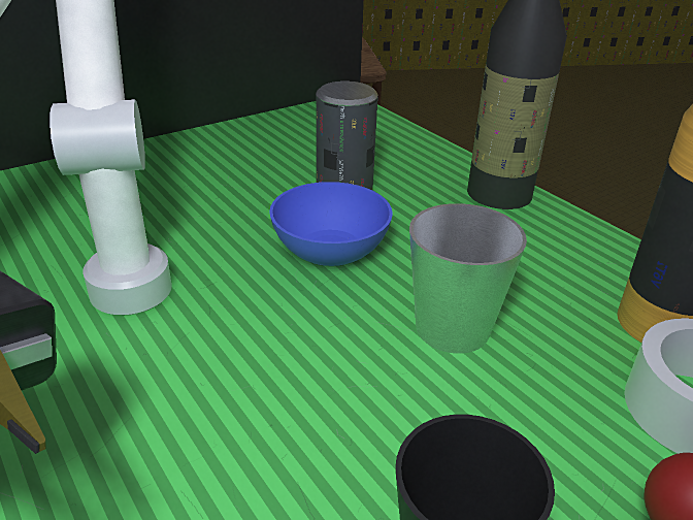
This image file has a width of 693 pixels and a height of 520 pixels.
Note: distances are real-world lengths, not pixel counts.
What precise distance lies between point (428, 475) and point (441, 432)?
29 millimetres

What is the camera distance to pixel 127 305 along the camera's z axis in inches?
21.57

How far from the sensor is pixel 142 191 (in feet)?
2.43

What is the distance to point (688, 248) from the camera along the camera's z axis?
0.48m

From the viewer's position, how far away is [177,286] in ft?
1.95

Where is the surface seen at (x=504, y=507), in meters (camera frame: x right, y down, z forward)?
(0.088, 0.138, 0.359)

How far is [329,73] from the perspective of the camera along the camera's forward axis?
0.98m

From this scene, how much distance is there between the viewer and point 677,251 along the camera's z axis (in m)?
0.49

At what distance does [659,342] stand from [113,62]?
459 millimetres

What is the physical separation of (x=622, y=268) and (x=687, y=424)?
23.1 centimetres

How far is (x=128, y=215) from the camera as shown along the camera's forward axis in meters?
0.52

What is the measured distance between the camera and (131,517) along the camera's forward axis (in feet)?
1.31

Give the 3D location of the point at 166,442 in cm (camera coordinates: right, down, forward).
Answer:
(-12.5, 12.6, 44.7)
